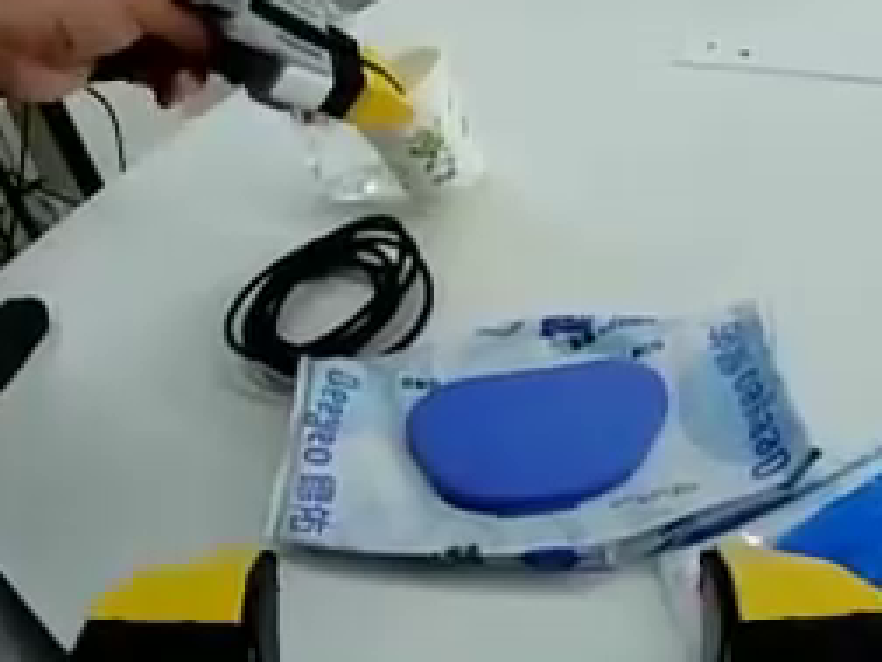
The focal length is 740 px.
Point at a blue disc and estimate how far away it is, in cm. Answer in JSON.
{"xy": [544, 439], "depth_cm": 28.7}
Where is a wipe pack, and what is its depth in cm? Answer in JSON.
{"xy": [729, 457], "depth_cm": 25.8}
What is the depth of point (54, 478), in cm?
33.7
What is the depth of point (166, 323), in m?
0.43
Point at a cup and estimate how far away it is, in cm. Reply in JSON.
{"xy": [435, 152], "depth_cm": 43.7}
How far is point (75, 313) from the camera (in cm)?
46.9
